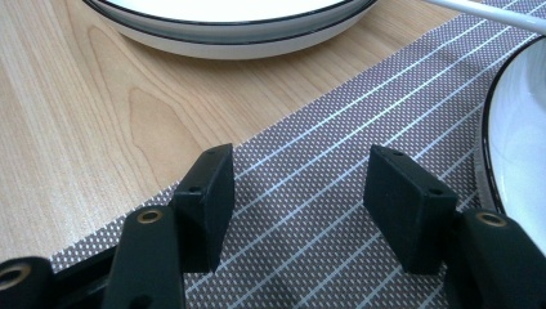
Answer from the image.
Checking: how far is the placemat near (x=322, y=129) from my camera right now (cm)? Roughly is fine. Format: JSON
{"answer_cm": 13}
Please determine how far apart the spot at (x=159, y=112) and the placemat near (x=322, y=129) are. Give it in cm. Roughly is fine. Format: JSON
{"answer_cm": 8}
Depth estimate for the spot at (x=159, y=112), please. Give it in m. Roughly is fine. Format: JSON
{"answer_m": 0.13}
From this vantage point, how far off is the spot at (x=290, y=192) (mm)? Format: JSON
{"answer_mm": 113}
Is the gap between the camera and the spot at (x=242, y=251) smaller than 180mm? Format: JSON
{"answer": true}
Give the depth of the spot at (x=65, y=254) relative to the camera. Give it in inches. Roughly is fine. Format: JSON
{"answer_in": 4}
